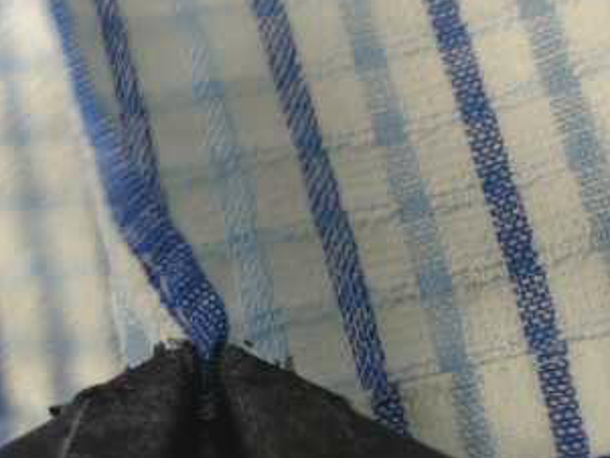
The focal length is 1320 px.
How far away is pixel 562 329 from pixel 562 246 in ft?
0.040

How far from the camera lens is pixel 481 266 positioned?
0.199 metres

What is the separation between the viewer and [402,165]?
0.664ft

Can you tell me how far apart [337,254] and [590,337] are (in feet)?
0.127

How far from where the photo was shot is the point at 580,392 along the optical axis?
0.637 feet

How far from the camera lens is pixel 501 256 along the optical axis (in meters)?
0.199

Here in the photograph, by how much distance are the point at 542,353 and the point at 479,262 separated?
16 millimetres

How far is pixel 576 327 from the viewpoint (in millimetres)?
196

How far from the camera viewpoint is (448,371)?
195 mm

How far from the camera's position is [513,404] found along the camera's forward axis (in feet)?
0.637

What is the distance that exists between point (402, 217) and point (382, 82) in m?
0.022

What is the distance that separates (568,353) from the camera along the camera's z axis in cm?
19.5

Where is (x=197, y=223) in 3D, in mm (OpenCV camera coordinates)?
(-16, -1, 200)

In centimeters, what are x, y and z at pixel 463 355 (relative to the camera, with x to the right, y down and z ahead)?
(2.3, 1.9, 19.6)

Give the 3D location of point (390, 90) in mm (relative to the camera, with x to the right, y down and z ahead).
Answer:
(13, -21, 206)

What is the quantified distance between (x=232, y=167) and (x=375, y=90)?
0.025 metres

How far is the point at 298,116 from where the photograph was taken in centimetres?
20.5
